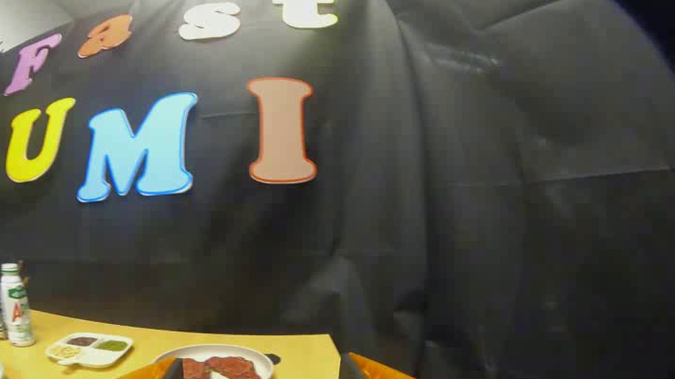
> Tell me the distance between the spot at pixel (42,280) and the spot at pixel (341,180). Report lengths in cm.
Approximately 81.1 cm.
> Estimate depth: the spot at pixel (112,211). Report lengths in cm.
It's about 56.8 cm away.
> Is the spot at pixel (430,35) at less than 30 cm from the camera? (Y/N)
N
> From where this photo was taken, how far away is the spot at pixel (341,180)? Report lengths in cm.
Looks like 66.5 cm.
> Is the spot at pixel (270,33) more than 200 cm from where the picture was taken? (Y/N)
N
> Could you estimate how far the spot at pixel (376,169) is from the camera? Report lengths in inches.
Estimated at 26.1 in.
